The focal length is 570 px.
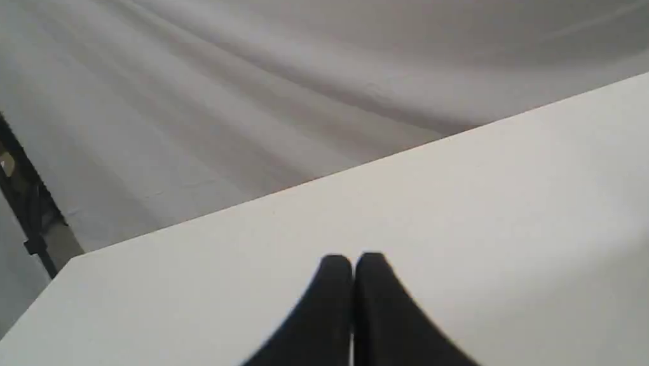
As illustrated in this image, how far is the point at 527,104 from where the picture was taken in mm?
1181

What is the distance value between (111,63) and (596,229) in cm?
92.3

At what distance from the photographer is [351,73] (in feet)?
3.757

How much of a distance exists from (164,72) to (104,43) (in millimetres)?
116

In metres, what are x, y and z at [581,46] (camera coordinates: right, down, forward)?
(0.509, -0.270, 1.114)

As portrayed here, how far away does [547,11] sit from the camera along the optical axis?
3.527ft

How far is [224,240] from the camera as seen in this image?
0.661 metres

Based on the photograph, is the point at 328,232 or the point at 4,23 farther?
the point at 4,23

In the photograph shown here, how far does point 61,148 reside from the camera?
111.4cm

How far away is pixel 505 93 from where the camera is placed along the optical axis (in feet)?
3.842

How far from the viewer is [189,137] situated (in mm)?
1147

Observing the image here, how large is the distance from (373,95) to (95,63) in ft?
1.754

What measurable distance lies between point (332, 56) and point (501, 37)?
336 mm

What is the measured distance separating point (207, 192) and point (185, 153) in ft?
0.305

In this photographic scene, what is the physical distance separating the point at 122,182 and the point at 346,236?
2.364 ft

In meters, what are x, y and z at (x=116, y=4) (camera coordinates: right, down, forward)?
(-0.381, -0.328, 1.059)

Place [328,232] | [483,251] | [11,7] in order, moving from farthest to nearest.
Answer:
[11,7]
[328,232]
[483,251]

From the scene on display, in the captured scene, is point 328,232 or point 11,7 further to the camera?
point 11,7

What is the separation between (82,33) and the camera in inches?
41.77

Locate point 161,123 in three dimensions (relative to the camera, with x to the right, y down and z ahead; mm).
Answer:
(-318, -116, 1129)

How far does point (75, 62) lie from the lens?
1070mm

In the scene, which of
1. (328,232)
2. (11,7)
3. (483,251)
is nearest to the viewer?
(483,251)

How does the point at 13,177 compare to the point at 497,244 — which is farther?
the point at 13,177
